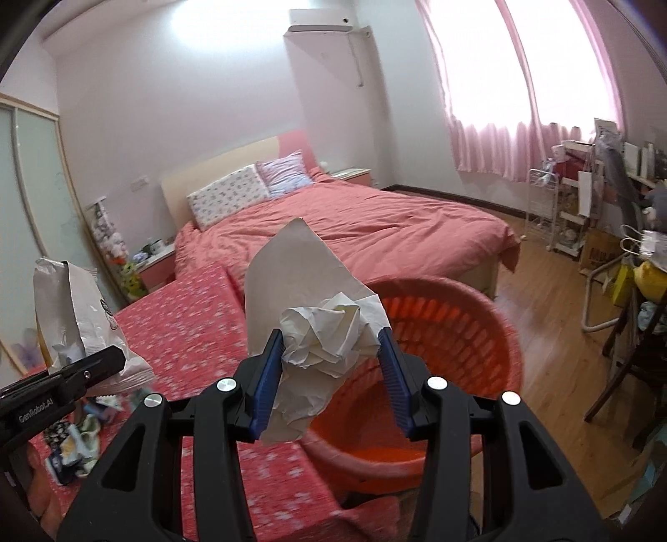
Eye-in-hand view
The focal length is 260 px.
<question>please estimate depth for the white dotted pillow
Give it in meters.</question>
<answer>roughly 1.94 meters</answer>
<question>Do you have the lilac striped pillow in sight? True or false?</question>
<answer>true</answer>
<question>How far apart are the spot at pixel (266, 78) and the spot at pixel (405, 151) in real space, point to point in meters?</question>
<answer>roughly 1.76 meters</answer>
<question>How far is the spot at pixel (525, 259) from where the picture was taken in meters?</question>
<answer>roughly 1.37 meters</answer>
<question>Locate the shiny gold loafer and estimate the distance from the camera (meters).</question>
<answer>This image doesn't seem to have a shiny gold loafer in it.</answer>
